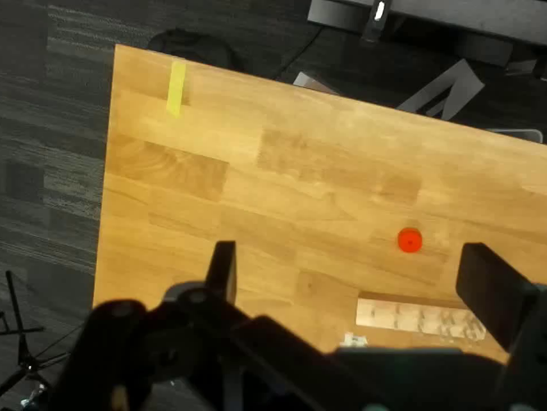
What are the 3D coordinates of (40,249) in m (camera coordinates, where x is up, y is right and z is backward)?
(-0.200, -1.054, -1.880)

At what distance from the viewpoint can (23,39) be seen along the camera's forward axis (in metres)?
1.607

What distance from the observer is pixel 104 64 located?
5.159 ft

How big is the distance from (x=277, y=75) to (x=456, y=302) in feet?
3.317

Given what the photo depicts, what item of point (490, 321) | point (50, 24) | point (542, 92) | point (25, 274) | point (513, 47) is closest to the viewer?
point (490, 321)

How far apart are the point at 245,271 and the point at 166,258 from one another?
163mm

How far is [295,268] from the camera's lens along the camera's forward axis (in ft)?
2.498

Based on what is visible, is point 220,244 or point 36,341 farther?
point 36,341

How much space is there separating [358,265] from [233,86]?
37.2 cm

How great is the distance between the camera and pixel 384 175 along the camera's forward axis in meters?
0.682

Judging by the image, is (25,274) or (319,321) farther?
(25,274)

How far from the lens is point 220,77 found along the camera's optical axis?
0.696 metres

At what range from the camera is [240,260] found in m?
0.781

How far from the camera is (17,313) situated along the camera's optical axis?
188.9 centimetres

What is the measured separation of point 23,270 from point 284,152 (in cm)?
174.8

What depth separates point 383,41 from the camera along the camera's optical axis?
135.4 cm

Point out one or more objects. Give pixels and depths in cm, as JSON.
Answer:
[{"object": "bench", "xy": [255, 199], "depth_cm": 74.2}, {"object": "disk", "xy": [409, 240], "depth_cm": 69.6}]

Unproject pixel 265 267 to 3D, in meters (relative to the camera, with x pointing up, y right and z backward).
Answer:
(-0.115, -0.014, -0.773)
